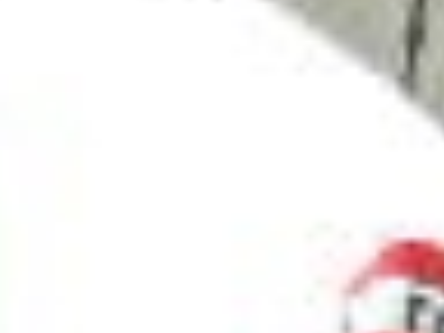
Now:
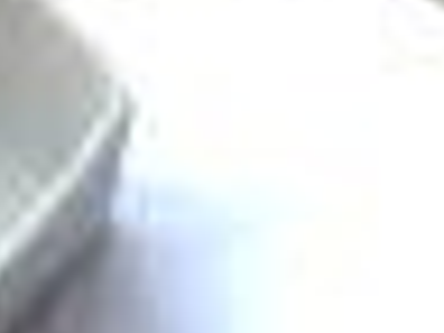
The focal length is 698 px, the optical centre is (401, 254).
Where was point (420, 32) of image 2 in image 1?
out of view
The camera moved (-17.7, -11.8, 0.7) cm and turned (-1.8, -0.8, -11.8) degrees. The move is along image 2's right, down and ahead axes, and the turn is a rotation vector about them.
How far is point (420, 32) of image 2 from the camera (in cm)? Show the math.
Same point in image 1: out of view, so can't triangulate
Depth ≈ 46.7 cm
